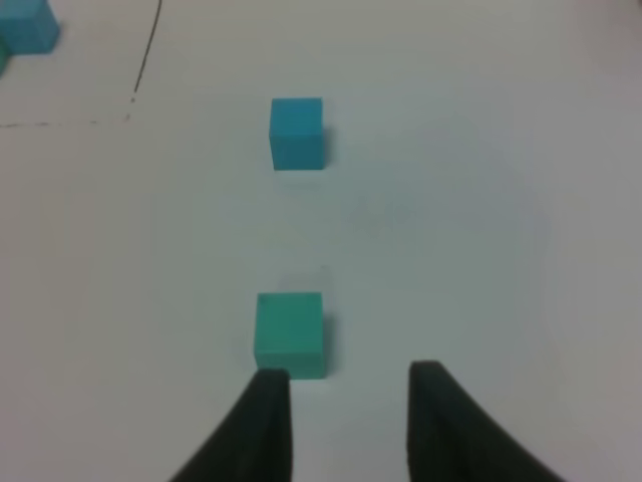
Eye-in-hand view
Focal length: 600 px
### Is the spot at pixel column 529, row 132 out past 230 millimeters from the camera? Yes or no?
Yes.

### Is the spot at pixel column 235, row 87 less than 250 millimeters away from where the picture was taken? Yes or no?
No.

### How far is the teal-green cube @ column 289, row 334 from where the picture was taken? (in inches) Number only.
13.9

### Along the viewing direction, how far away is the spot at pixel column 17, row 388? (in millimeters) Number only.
376

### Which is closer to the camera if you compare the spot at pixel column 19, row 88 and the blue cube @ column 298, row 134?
blue cube @ column 298, row 134

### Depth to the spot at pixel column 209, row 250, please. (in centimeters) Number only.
43.9

